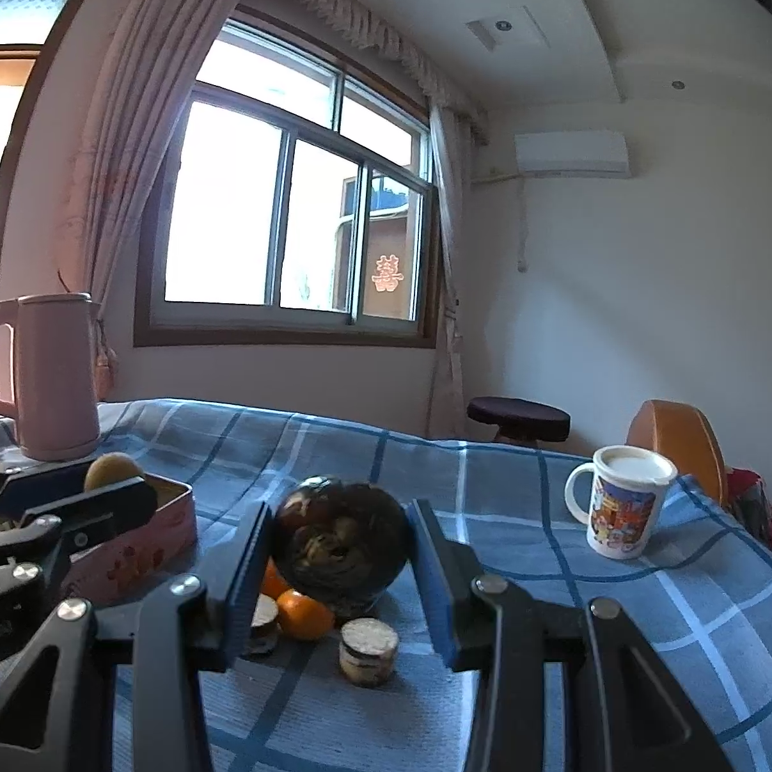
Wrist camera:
Which is horizontally closer to the image's left edge, the printed mug at <633, 479> or the pink kettle at <54, 407>?
the pink kettle
If this photo were printed on thin paper and viewed from the back against a light, which side would the printed mug at <633, 479> be on, right or left?
left
If the photo were cut along a vertical line running between the pink kettle at <54, 407> and the dark purple-brown fruit at <341, 539>, which piece would hold the dark purple-brown fruit at <341, 539>, the right or left one?
right
If a portrait-mode effect kept the foreground crisp and blurred the background, which of the dark purple-brown fruit at <341, 539> or the pink kettle at <54, 407> would end up blurrier?
the pink kettle
